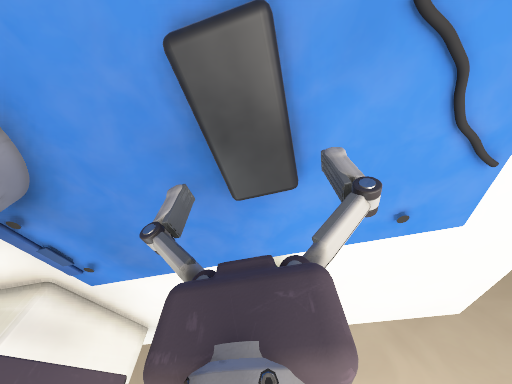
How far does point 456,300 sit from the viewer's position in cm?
43.4

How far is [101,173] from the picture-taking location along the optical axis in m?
0.186

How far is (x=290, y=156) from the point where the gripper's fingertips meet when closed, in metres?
0.049

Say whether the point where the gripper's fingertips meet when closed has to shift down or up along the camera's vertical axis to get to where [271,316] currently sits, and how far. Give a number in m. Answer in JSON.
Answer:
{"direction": "down", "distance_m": 0.043}

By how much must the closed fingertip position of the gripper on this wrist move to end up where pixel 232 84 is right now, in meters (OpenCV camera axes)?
(-0.013, -0.060, -0.005)

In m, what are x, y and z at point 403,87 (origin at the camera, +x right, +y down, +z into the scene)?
(0.112, -0.079, 0.141)

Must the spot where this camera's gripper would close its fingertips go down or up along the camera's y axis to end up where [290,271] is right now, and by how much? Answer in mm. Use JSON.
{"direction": "down", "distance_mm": 35}

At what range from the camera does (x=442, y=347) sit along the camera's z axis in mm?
1156

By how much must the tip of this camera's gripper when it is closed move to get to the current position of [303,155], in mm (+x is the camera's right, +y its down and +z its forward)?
(47, -23, 48)

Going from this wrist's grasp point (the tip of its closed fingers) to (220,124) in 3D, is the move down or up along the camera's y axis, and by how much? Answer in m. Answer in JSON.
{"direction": "up", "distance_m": 0.040}

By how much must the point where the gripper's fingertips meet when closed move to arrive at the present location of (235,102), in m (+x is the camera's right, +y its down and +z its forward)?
(-0.012, -0.052, 0.002)

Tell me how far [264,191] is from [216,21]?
5.00 inches

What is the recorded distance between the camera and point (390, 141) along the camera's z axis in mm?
169

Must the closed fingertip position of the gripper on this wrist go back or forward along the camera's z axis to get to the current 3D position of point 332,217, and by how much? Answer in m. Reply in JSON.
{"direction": "back", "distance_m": 0.052}

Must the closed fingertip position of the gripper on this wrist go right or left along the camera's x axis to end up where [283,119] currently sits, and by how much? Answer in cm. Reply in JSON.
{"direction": "right", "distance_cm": 2.3}

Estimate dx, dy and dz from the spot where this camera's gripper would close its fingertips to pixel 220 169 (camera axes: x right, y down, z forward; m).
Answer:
(-0.030, -0.009, 0.040)

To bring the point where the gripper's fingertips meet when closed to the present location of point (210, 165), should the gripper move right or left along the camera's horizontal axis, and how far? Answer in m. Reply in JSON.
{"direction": "left", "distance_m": 0.042}

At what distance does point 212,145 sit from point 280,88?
0.066m

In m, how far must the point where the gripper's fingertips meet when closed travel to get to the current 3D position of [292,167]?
0.053

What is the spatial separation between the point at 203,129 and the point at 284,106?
6.3 centimetres
